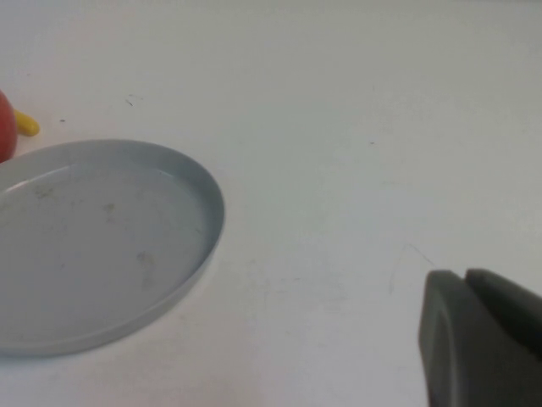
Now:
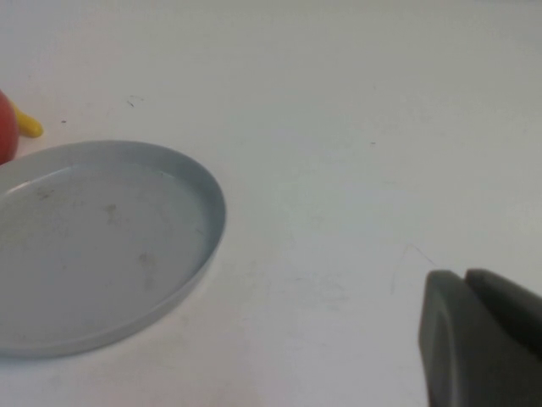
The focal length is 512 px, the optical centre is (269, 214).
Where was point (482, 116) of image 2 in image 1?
[480, 117]
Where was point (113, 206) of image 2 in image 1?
[112, 205]
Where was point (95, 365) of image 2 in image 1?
[93, 364]
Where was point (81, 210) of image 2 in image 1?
[80, 209]
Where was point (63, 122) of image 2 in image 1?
[62, 121]
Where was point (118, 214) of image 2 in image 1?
[117, 213]
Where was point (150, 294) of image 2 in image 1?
[148, 293]
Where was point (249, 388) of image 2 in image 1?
[248, 387]
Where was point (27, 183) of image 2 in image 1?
[25, 182]
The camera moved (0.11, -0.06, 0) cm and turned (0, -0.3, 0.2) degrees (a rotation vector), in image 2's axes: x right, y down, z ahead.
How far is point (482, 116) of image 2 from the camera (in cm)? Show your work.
Match in image 1: (480, 117)
Lens distortion: small
With the camera's turn undone = (480, 117) rotated by (0, 0.3, -0.2) degrees = (483, 116)
Shift in x = 483 − 482 = 1 px, too small to triangulate
Estimated depth ≈ 46.8 cm
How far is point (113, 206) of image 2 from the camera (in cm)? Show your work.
Match in image 1: (112, 205)
Lens distortion: small
With the camera's turn undone = (112, 205) rotated by (0, 0.3, -0.2) degrees = (115, 206)
Shift in x = 115 − 113 = 2 px, too small to triangulate
Estimated depth ≈ 36.6 cm
